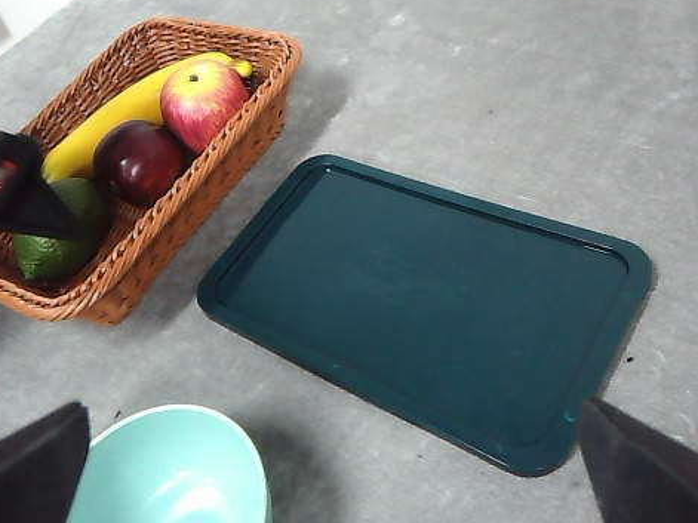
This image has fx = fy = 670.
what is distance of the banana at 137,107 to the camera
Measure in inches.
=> 22 in.
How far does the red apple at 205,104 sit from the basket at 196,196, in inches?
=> 3 in.
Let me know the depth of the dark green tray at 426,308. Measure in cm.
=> 42 cm.
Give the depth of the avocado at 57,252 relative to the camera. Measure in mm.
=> 474 mm.
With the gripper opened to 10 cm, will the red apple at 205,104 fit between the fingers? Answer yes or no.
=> Yes.
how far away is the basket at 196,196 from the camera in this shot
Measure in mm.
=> 484 mm.
